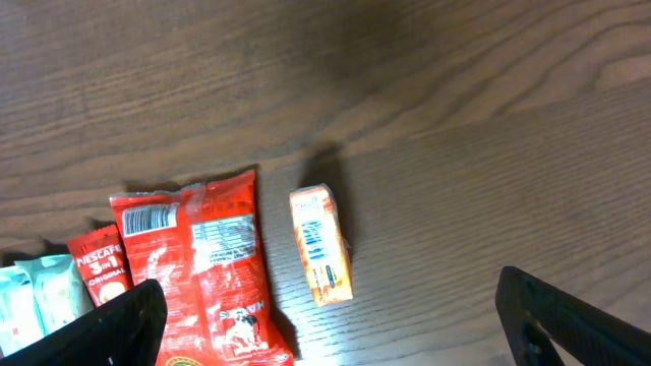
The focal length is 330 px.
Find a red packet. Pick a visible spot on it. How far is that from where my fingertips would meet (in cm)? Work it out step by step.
Where the fingertips would meet: at (321, 302), depth: about 9.5 cm
Red packet: at (96, 248), depth: about 25.0 cm
Forward = object depth - fingertip depth = 25.0 - 9.5 = 15.5 cm
Right of the fingertips: about -17.2 cm
Down from the fingertips: about 1.6 cm
Straight-line distance = sqrt(forward^2 + right^2 + down^2) = sqrt(15.5^2 + (-17.2)^2 + 1.6^2) = 23.2 cm
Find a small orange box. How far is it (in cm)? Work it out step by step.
Position in the image: (317, 233)
Opposite edges: (307, 188), (336, 302)
Apparent span = sqrt((336 - 307)^2 + (302 - 188)^2) = 118 px
True span: about 7.6 cm
Depth = focal length * true span / apparent span = 330 * 7.6 / 118 = 21.3 cm
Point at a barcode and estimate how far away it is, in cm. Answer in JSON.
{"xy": [145, 219], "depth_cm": 23.7}
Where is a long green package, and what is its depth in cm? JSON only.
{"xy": [62, 300], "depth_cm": 24.1}
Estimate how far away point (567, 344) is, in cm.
6.9
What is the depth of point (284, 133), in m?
0.26
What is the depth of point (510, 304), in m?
0.09
